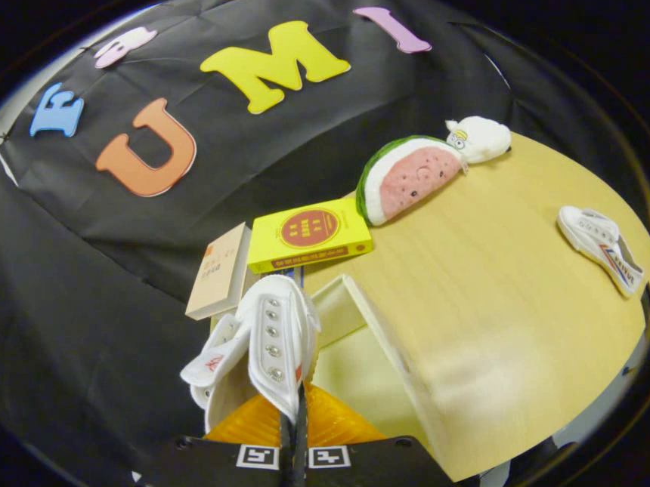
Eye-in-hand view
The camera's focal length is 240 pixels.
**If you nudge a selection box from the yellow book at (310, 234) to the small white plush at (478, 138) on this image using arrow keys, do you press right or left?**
right

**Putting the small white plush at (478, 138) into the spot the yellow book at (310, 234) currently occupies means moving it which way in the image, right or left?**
left

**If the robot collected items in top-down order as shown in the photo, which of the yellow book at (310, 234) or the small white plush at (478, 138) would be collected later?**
the yellow book

